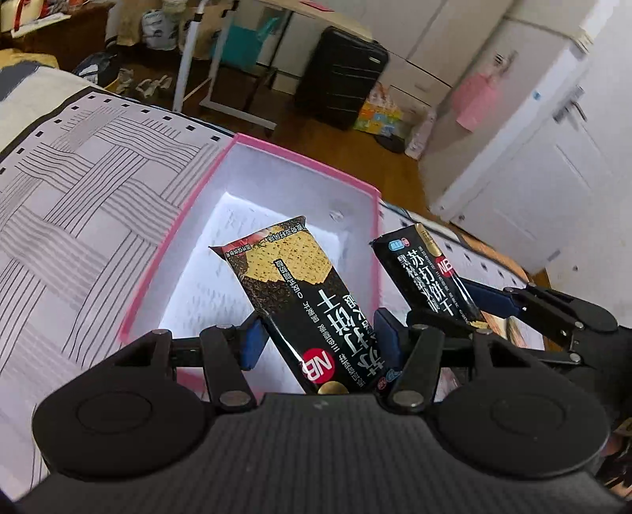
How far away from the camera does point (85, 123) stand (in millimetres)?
381

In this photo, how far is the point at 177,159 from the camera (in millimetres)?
416

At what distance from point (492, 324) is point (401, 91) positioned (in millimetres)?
1587

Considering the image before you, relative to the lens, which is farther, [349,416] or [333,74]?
[333,74]

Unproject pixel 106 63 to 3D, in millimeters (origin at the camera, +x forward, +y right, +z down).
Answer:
(688, -753, -640)

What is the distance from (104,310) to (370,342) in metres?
0.285

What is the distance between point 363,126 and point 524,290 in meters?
1.642

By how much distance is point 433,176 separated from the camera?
1.520 m

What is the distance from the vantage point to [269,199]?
16.53 inches

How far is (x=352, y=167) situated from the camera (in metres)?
1.414

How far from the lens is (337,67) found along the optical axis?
1.274 metres

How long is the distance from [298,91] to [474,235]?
1246 mm

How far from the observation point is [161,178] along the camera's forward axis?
0.382 meters

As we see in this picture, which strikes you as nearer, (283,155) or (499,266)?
(283,155)

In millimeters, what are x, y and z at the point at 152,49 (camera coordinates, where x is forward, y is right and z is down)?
(1117, -878, -1030)

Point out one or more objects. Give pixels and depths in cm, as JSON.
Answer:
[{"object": "open pink box", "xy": [253, 147], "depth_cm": 35.8}, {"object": "white door", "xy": [552, 157], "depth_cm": 104.9}, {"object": "black soda cracker packet", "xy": [300, 300], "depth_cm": 13.6}, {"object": "striped cover", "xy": [79, 221], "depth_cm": 28.5}]

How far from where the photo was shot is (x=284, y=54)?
4.563ft
